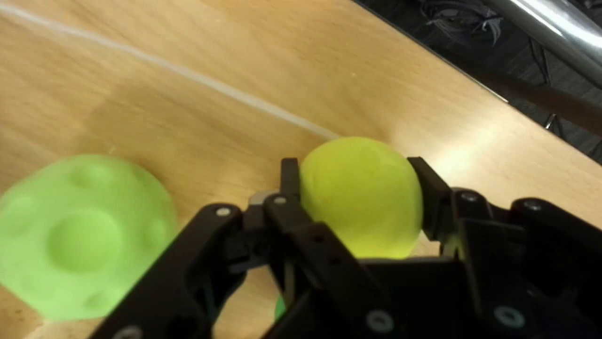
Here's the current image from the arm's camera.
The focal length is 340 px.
the surface at (330,269) distance from viewpoint: 3.2 inches.
the yellow ball located at (360,197) depth: 5.3 inches.
depth at the dimpled ball located at (84,239): 4.3 inches.
the surface at (495,244) camera depth: 3.5 inches.
Euclidean distance the yellow ball located at (360,197) to the dimpled ball located at (84,239): 3.8 inches.
measured depth of the surface at (352,70): 5.9 inches.
